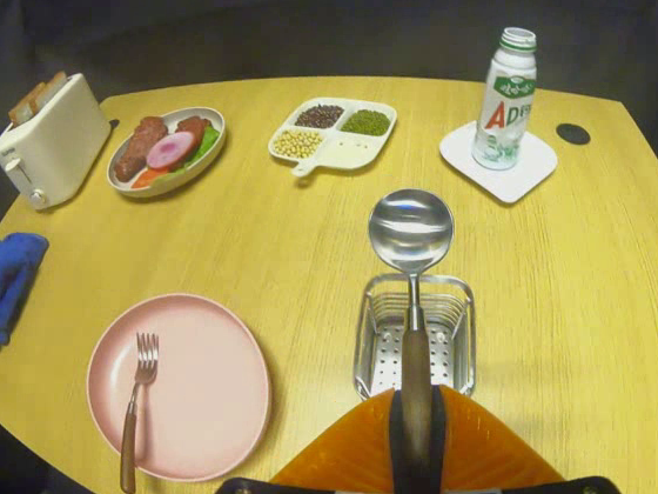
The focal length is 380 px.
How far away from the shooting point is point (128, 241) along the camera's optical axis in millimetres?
453

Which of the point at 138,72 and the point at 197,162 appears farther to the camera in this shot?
the point at 138,72

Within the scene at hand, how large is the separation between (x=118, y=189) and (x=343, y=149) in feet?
1.09

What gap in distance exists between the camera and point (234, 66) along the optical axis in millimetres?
656

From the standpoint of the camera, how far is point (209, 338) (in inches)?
13.68

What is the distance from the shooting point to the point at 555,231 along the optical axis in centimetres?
37.0

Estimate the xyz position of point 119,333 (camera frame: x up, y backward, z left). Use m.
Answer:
(-0.103, -0.346, 0.229)

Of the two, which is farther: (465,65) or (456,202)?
(465,65)

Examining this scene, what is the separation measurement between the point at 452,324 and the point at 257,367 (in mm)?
175

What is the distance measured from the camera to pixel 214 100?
2.145 feet

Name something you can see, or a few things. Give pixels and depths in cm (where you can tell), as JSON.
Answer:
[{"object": "wire cutlery holder", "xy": [458, 335]}, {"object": "fork", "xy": [135, 406], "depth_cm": 30.8}, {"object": "white bottle", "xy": [508, 100], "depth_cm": 35.5}, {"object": "white toaster", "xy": [51, 139]}, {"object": "wooden table", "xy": [599, 306], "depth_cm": 29.9}, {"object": "pink plate", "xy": [206, 382], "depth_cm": 32.3}]

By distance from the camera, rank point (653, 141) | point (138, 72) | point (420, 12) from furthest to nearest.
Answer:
point (138, 72) → point (653, 141) → point (420, 12)

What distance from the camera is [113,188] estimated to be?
526 millimetres

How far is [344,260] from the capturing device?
395 millimetres

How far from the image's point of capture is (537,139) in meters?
0.46

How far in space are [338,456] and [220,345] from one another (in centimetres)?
27.6

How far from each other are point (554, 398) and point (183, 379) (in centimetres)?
33.5

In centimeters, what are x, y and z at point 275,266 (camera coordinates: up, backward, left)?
(-2.4, -40.3, 5.8)
